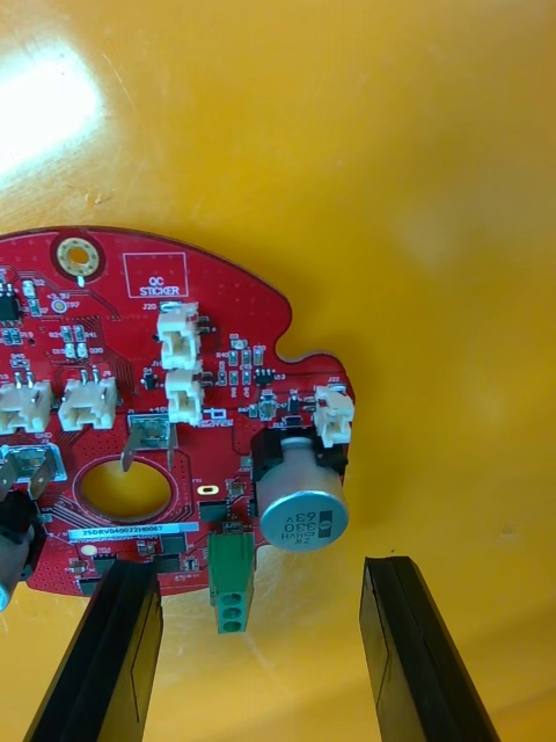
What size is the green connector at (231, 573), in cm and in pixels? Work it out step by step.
Real span ≈ 2.1 cm
Endpoints: (231, 533), (231, 632)
Apparent span = 632 − 533 = 99 px
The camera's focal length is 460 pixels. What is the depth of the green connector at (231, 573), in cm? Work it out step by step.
Depth = focal length × real span / apparent span = 460 × 2.1 / 99 = 9.8 cm
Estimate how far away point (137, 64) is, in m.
0.073
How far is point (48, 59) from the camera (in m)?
0.072
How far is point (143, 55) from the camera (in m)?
0.073
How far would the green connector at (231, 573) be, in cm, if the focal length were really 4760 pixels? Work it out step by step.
Depth = focal length × real span / apparent span = 4760 × 2.1 / 99 = 101.0 cm
